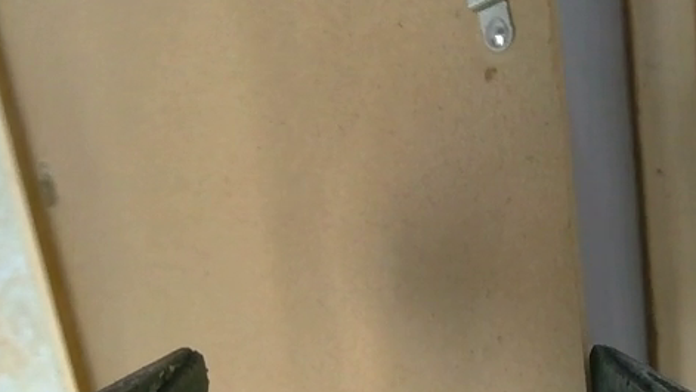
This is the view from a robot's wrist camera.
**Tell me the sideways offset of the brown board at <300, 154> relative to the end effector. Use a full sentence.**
For the fingers to line up with the brown board at <300, 154>, the hand should shift 3.4 centimetres left.

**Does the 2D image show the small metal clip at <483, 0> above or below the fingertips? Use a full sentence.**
The small metal clip at <483, 0> appears above the fingertips in the 2D image.

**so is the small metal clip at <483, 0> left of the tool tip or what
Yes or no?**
no

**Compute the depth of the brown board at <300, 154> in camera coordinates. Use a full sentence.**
Along the camera's viewing axis, the brown board at <300, 154> is 22.1 centimetres out.

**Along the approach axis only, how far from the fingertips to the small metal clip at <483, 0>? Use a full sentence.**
The fingertips would draw even with the small metal clip at <483, 0> after a forward move of 8.2 centimetres.

